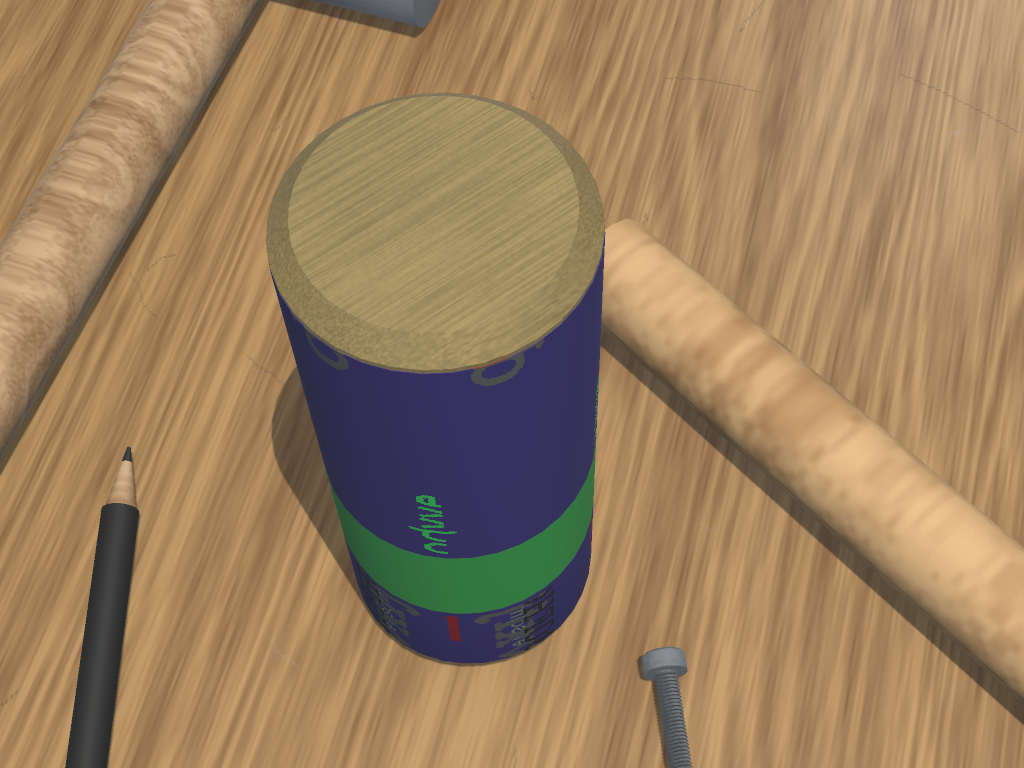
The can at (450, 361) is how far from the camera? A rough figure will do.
Approximately 236 mm
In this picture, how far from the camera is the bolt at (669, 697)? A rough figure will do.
Approximately 338 mm
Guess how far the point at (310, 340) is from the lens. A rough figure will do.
Approximately 244 mm
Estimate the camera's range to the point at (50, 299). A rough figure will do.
Approximately 375 mm
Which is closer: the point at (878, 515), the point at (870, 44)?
The point at (878, 515)
